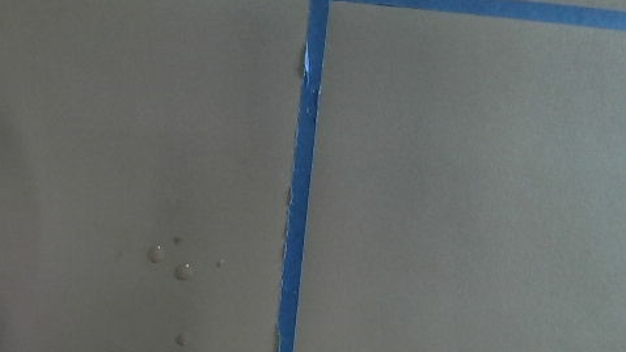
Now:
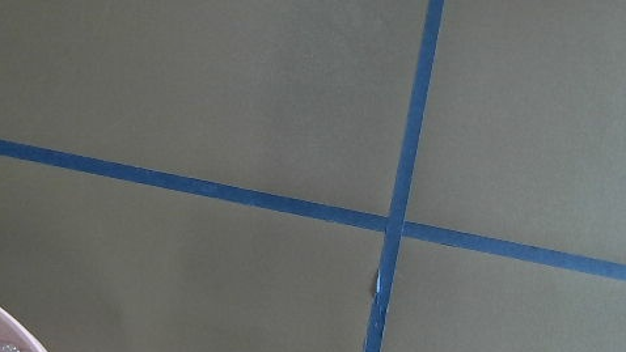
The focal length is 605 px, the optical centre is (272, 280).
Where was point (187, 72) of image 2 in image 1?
out of view
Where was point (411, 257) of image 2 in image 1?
[343, 24]
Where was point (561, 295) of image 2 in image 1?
[522, 52]
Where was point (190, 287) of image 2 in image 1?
[85, 88]
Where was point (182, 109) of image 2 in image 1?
out of view
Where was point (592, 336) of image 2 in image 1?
[561, 99]
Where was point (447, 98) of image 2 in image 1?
out of view
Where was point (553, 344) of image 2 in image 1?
[515, 112]
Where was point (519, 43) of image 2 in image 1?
out of view
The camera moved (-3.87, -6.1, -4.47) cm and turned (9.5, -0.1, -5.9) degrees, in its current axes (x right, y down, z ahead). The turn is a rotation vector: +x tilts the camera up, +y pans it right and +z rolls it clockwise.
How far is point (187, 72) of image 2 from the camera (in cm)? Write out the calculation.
Same point in image 1: out of view, so can't triangulate
Depth by eye ≈ 39.8 cm
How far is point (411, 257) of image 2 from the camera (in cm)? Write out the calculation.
Same point in image 1: (343, 24)
Lens distortion: small
Corrected for the turn = (343, 24) rotated by (-9.5, 0.1, 5.9) degrees = (360, 143)
Parallax in y = 143 - 257 = -114 px
Pixels from centre = 143 - 280 = -137 px
Depth = (focal length · move down - pixels from centre · move ahead) / parallax = (605 · (-6.1) - (-137) · (-4.47)) / (-114) = (-3690.5 - 612.39) / (-114) = -4302.89 / (-114) = 37.7 cm
